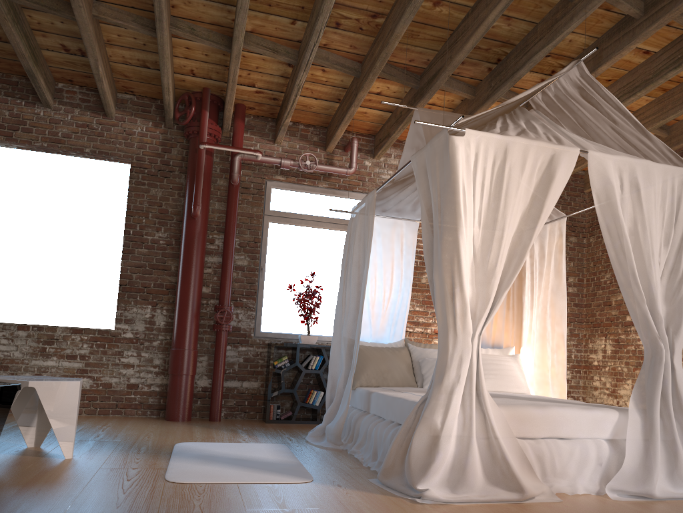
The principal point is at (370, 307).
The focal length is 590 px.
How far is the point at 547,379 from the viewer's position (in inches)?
214

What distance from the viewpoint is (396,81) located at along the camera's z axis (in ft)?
18.2

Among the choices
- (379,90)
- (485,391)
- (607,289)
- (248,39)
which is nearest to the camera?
(485,391)

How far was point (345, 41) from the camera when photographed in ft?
16.8

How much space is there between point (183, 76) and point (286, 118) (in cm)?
107

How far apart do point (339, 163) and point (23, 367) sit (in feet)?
12.9

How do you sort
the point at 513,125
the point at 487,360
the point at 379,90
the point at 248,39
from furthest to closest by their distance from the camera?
the point at 379,90
the point at 487,360
the point at 248,39
the point at 513,125

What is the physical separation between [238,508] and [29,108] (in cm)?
521

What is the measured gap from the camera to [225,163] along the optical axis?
6493 mm

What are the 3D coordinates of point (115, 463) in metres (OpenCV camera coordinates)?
(-1.57, 0.96, 3.63)

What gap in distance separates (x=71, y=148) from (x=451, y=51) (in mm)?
3960

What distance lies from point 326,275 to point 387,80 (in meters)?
2.24

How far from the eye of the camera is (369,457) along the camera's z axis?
408 centimetres

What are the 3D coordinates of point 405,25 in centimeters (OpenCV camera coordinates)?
(25, -212, 441)

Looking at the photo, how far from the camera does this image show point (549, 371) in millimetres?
5420

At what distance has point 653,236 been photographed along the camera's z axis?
3.73 m

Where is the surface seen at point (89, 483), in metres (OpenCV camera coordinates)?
(-1.47, 0.92, 3.08)

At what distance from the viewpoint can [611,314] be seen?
7.18 metres

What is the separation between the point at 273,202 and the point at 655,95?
13.5 ft

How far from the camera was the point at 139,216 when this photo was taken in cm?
620

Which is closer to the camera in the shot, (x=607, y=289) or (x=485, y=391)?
(x=485, y=391)

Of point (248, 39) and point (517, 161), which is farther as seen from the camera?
point (248, 39)

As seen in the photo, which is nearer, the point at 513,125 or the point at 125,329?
the point at 513,125
